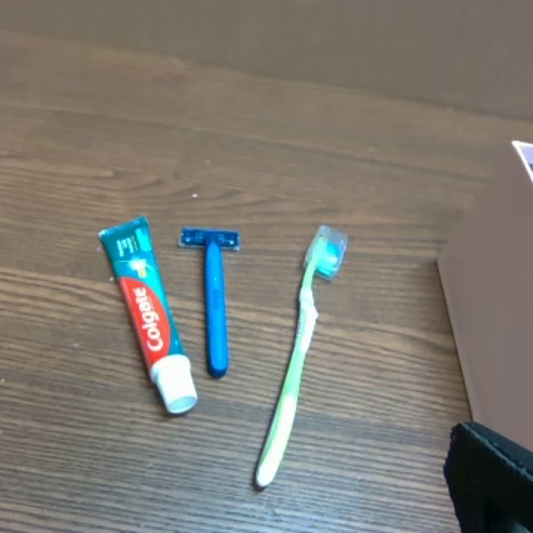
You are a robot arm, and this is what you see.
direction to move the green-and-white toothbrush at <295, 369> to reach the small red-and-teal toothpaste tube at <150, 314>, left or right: left
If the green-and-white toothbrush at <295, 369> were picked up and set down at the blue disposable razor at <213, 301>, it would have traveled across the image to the left.
